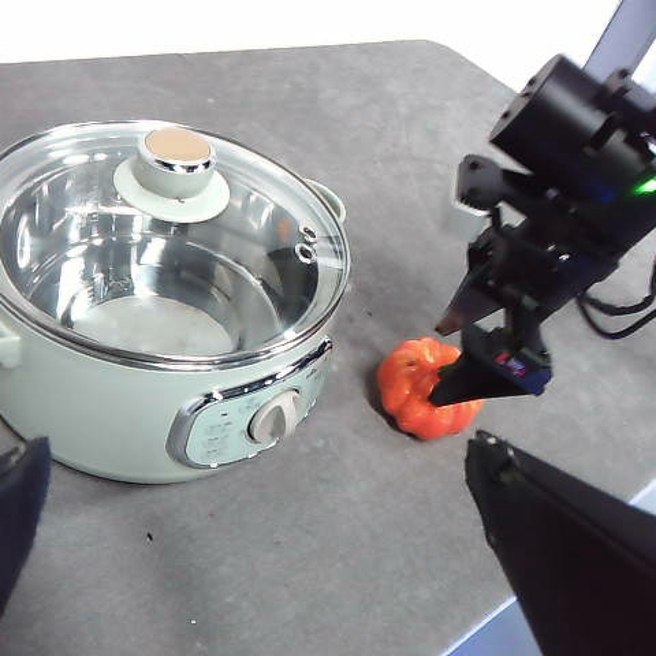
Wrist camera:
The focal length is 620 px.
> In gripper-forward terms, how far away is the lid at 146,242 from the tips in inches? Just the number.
14.9
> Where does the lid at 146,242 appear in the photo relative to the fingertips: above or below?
above
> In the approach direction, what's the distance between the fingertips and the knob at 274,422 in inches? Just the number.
8.9
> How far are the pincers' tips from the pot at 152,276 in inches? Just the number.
16.1
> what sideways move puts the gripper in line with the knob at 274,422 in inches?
0.3 to the right
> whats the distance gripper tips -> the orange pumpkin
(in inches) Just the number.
14.6
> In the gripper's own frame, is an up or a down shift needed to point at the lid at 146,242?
down
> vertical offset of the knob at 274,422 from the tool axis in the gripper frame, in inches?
4.6 down
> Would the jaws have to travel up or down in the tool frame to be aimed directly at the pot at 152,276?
down
